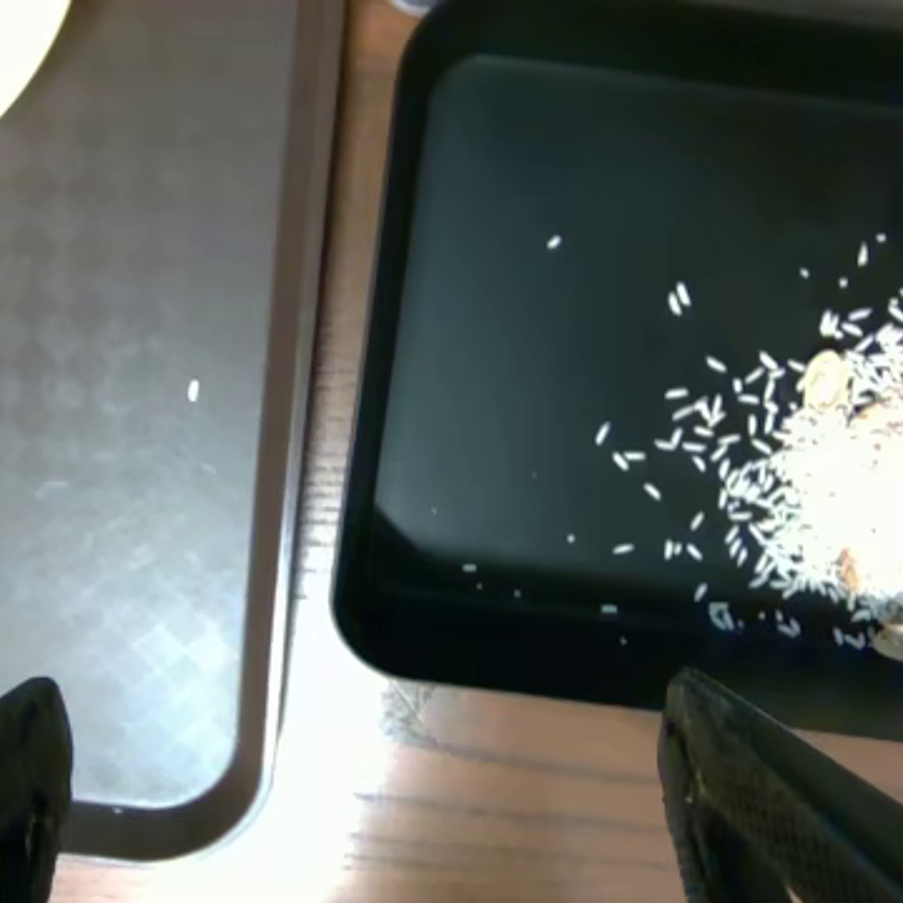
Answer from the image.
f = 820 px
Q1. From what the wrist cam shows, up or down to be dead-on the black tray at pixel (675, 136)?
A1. up

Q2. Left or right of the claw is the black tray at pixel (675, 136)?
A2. right

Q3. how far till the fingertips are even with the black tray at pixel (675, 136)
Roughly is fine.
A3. 18 cm

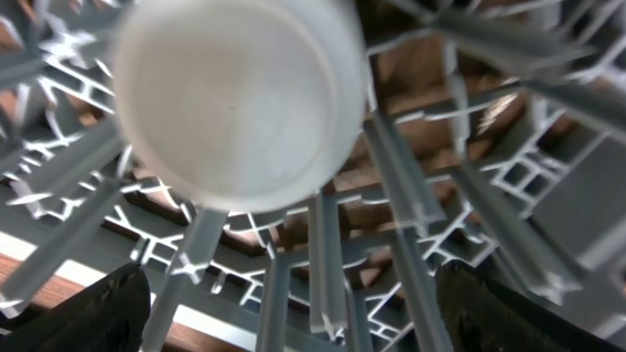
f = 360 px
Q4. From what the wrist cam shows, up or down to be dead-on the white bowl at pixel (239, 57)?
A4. up

